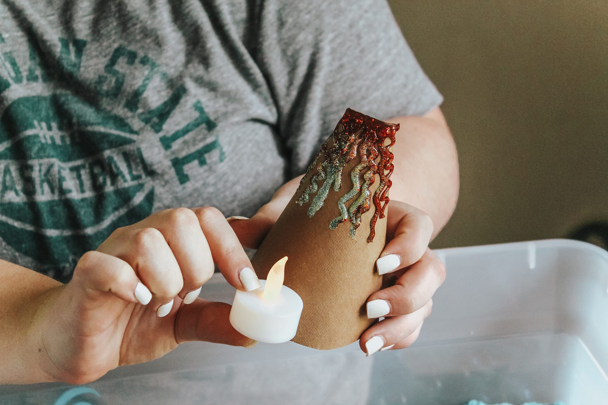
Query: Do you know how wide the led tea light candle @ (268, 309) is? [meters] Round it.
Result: 0.03
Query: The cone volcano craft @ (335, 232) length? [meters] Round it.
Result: 0.13
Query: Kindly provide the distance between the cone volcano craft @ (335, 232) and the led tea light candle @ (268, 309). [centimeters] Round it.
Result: 6
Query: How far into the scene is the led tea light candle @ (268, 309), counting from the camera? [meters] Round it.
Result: 0.30
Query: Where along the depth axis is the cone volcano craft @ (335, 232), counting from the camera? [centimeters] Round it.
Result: 34
